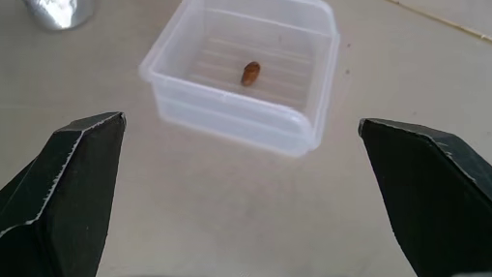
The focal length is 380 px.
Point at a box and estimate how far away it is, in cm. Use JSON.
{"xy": [228, 25], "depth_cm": 29.9}
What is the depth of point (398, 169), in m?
0.085
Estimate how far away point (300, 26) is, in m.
0.283
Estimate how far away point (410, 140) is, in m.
0.080
